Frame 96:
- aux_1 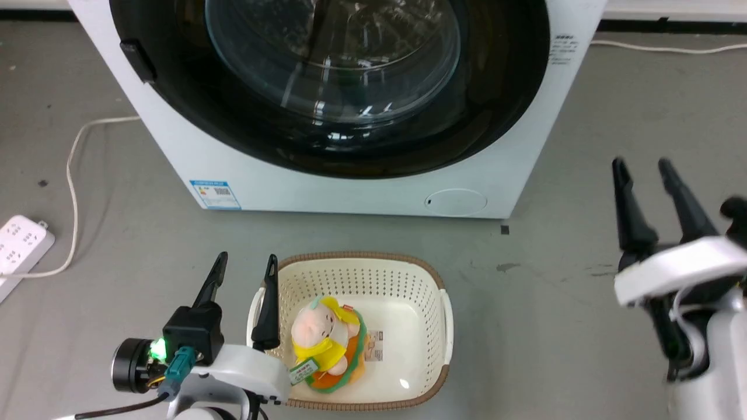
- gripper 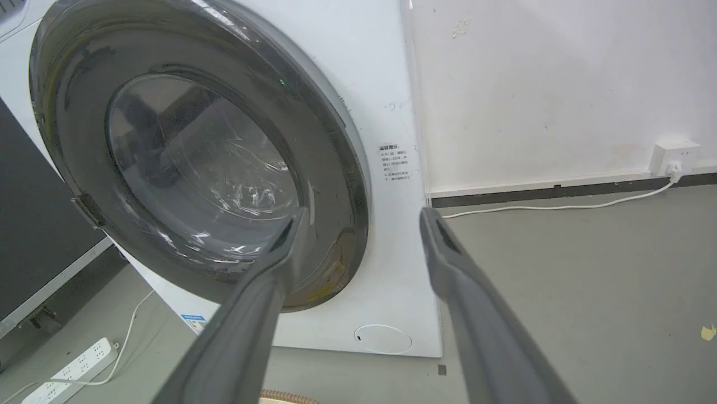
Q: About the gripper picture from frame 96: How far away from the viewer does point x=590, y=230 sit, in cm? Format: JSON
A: {"estimate_cm": 74.1}
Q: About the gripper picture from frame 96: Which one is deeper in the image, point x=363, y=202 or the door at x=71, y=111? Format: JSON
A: {"estimate": "door at x=71, y=111"}
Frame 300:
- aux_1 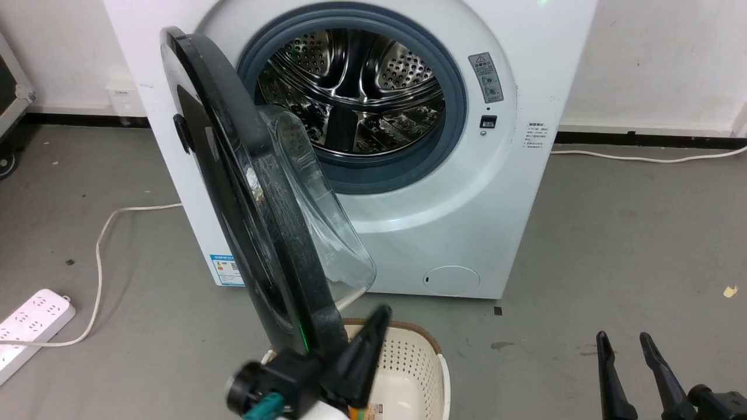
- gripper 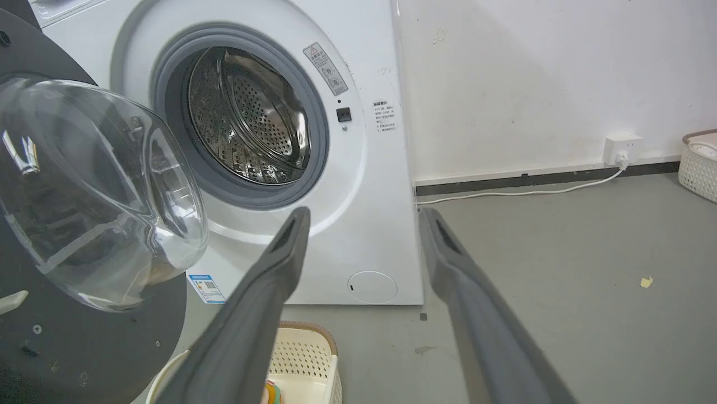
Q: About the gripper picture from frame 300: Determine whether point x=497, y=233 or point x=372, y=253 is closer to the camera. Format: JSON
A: {"estimate": "point x=372, y=253"}
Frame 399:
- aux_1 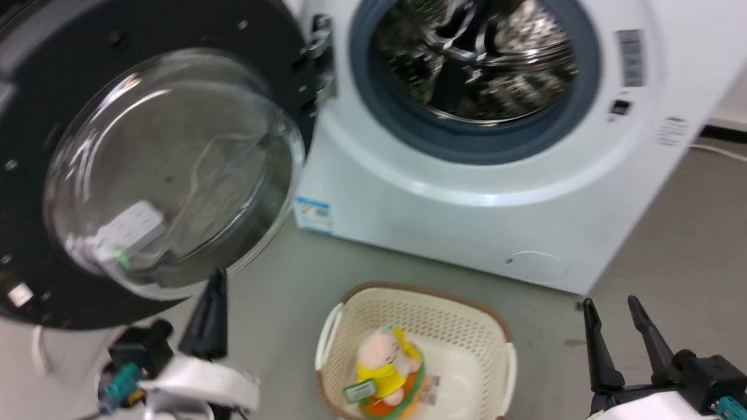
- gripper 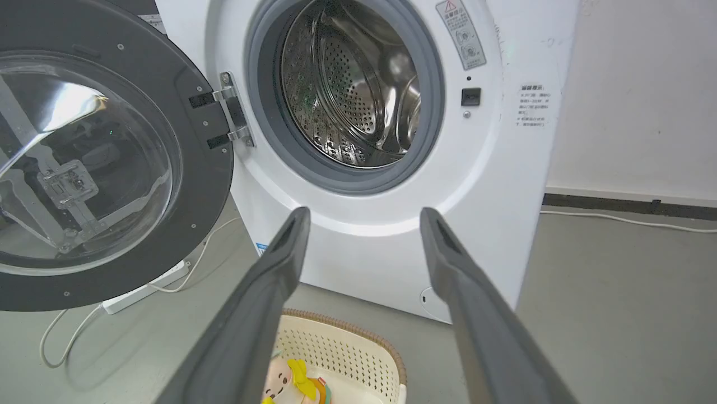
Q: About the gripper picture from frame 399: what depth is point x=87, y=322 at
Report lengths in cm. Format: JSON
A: {"estimate_cm": 75.3}
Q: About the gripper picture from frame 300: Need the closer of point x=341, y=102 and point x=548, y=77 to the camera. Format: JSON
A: {"estimate": "point x=341, y=102"}
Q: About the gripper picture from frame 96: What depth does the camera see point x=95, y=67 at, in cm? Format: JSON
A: {"estimate_cm": 30.5}
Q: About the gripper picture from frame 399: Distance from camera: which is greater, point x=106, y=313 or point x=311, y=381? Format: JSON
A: {"estimate": "point x=106, y=313"}
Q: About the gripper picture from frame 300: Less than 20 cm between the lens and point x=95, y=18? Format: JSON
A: {"estimate": false}
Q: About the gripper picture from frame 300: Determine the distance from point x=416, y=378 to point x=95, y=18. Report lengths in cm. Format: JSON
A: {"estimate_cm": 83.7}
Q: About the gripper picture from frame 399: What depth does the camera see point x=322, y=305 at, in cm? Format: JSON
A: {"estimate_cm": 68.4}
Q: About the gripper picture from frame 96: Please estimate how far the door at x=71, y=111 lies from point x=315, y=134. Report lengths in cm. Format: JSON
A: {"estimate_cm": 34.5}
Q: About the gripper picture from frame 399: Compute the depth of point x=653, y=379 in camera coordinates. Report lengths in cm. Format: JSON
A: {"estimate_cm": 43.8}
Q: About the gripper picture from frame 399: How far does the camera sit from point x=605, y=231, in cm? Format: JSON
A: {"estimate_cm": 74.5}
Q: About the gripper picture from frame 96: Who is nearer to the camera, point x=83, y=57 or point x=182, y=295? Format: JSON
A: {"estimate": "point x=83, y=57"}
